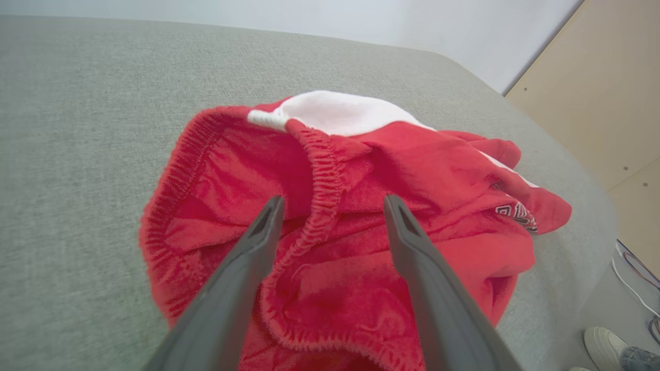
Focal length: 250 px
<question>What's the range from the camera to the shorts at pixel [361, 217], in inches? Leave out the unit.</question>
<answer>5.5</answer>
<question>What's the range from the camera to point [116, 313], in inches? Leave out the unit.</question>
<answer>4.1</answer>
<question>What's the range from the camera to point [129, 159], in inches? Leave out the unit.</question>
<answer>5.6</answer>
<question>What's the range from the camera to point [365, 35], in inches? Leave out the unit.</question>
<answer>23.4</answer>
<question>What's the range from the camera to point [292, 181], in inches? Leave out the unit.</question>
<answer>5.0</answer>
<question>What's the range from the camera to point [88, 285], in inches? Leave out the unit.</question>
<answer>4.1</answer>
